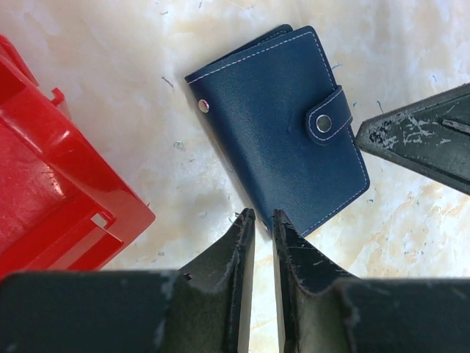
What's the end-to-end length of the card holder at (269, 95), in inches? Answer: About 4.2 in.
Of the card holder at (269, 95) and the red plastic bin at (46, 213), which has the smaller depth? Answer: That's the red plastic bin.
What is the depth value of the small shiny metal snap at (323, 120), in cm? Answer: That's 17.5 cm.
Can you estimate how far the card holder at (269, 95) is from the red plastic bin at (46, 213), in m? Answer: That's roughly 0.116 m.
